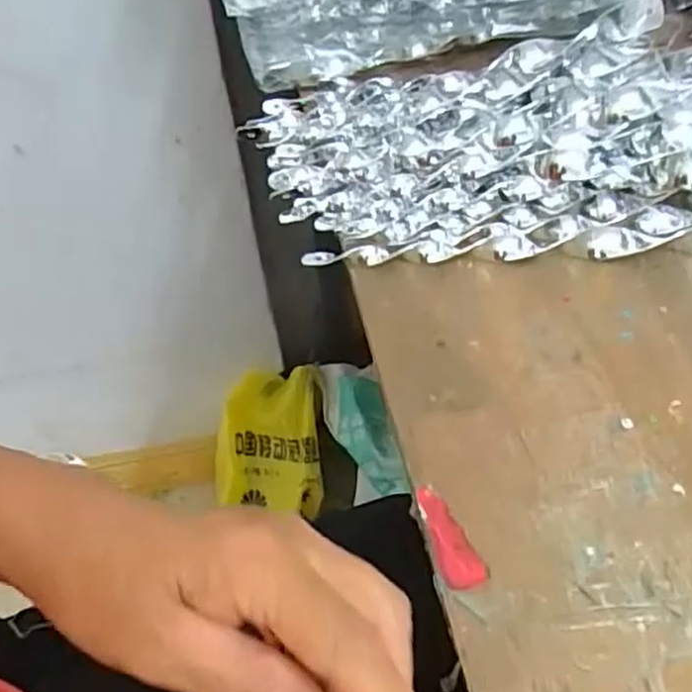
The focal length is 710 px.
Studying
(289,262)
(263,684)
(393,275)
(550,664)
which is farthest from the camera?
(289,262)

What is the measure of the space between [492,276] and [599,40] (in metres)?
0.21

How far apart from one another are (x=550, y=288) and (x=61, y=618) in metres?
0.29

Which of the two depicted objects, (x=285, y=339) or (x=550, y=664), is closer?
(x=550, y=664)

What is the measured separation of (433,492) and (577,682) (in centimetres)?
9.4

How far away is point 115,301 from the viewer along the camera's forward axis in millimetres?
851

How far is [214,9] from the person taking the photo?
0.58 meters

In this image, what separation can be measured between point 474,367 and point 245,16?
0.32 metres

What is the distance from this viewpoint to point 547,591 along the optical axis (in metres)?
0.28

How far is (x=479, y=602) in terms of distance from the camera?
280 millimetres

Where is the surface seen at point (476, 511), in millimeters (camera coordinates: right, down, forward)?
(57, 72, 307)

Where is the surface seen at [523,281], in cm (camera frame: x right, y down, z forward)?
(10.0, -3.6, 39.9)

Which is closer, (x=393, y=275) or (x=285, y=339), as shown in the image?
(x=393, y=275)

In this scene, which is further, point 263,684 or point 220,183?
point 220,183

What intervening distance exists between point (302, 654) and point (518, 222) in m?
0.30

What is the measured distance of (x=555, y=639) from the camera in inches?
10.64

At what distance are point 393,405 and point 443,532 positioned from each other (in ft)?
0.23

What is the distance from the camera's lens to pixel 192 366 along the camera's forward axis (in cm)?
92.9

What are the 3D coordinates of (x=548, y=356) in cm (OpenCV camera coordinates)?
(10.4, 0.6, 36.1)

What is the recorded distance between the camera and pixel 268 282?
2.876ft

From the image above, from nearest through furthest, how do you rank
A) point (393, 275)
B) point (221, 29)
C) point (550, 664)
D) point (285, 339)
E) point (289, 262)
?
point (550, 664) < point (393, 275) < point (221, 29) < point (289, 262) < point (285, 339)

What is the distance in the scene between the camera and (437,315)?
38.8 centimetres

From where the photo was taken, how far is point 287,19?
51.5cm
